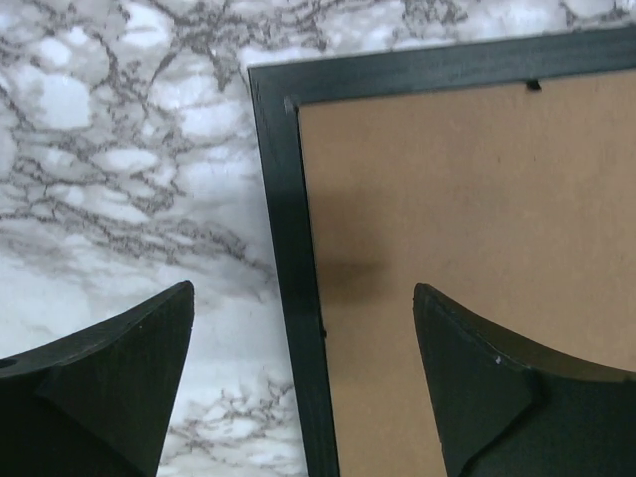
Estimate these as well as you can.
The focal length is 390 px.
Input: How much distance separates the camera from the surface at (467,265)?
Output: about 17.2 centimeters
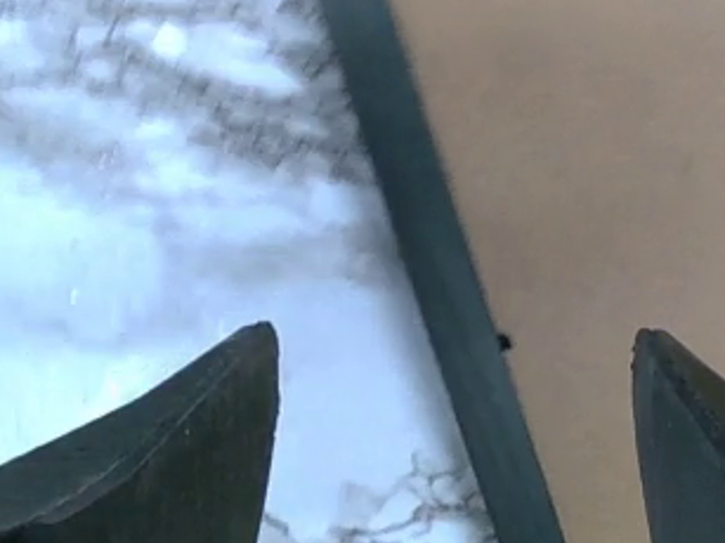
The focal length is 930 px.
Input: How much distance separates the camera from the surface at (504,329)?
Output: about 22.2 centimeters
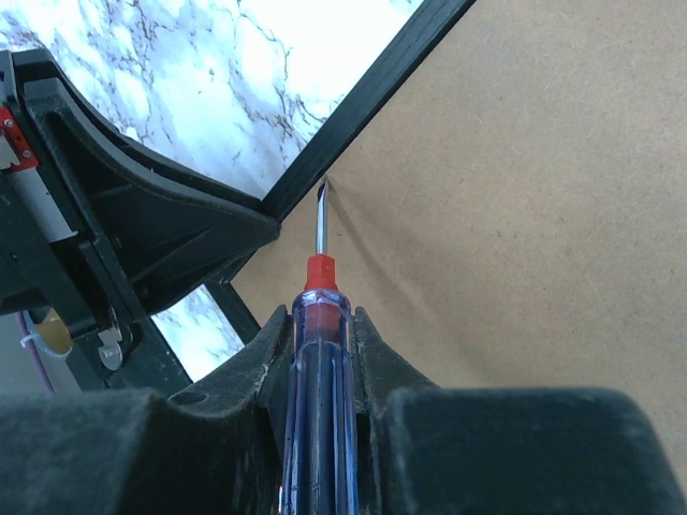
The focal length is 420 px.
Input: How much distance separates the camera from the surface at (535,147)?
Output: about 16.4 centimeters
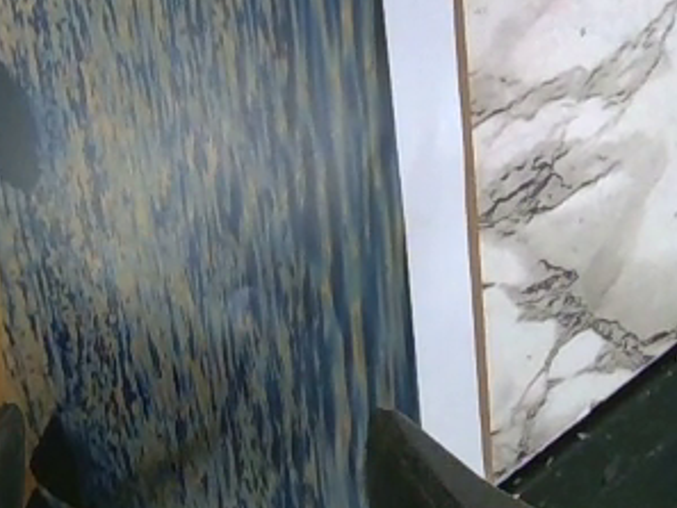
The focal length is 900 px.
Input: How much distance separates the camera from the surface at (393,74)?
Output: about 17.5 centimeters
